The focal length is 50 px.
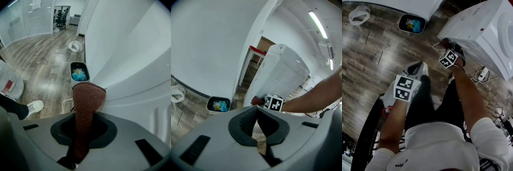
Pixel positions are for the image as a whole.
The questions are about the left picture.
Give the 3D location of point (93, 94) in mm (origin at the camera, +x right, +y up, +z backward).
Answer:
(14, -16, -88)

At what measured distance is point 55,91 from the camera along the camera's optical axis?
47.6 cm

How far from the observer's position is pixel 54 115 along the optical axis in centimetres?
38.4

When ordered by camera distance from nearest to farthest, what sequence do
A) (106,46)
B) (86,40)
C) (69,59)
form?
(106,46), (69,59), (86,40)

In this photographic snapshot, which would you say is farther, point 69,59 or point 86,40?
point 86,40

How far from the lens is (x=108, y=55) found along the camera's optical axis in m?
0.227

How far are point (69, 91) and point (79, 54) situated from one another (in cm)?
69.9

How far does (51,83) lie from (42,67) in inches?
11.99

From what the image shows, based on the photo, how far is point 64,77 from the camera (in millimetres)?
569

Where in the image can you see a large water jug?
(5, 82)

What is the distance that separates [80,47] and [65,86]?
83.0cm

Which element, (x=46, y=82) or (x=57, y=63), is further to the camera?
(x=57, y=63)

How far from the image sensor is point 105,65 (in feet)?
0.829

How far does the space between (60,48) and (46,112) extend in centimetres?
105.3

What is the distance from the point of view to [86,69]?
50.9cm

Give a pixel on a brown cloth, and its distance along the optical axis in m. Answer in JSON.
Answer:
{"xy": [87, 97], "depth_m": 0.085}

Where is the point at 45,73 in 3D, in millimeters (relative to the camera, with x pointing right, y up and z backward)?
(-495, 157, -521)

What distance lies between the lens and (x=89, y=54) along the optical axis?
54.2 centimetres

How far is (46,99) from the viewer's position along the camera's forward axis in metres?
0.414
